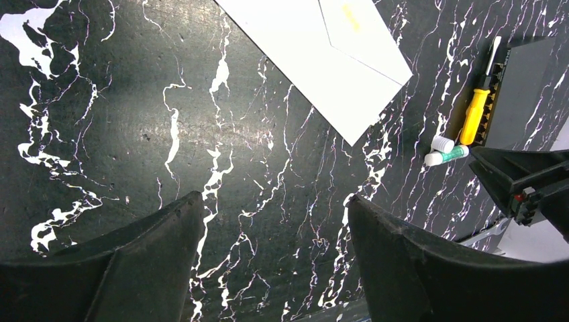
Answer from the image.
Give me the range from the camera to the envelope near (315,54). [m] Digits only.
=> 0.271
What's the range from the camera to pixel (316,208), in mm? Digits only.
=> 360
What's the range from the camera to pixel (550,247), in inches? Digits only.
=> 25.2
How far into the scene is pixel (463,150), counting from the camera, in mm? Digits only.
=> 427
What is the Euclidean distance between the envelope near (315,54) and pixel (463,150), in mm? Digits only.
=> 297
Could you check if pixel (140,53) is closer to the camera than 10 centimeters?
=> No
